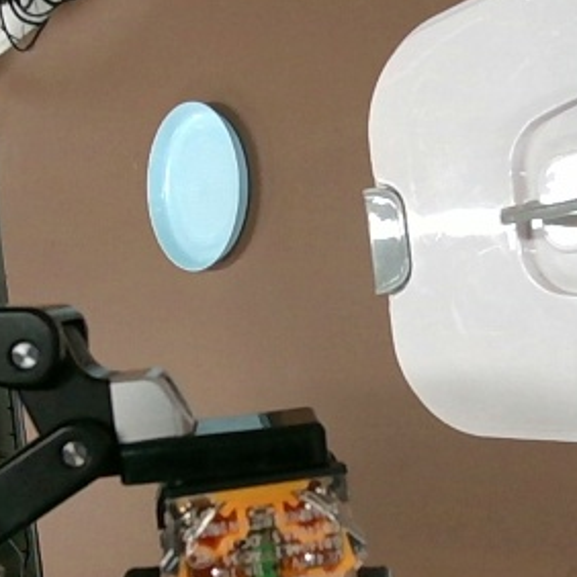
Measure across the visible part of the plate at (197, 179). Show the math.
True span: about 18.0 cm
Opposite edges: (198, 103), (198, 271)
Span in pixels = 271 - 103 = 168 px
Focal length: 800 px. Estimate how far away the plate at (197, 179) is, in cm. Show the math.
Distance = focal length * true span / span in pixels = 800 * 18.0 / 168 = 85.7 cm
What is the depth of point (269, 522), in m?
0.137
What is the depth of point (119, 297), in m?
1.055
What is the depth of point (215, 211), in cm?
84.4
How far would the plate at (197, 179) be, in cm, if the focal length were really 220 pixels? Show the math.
Distance = focal length * true span / span in pixels = 220 * 18.0 / 168 = 23.6 cm
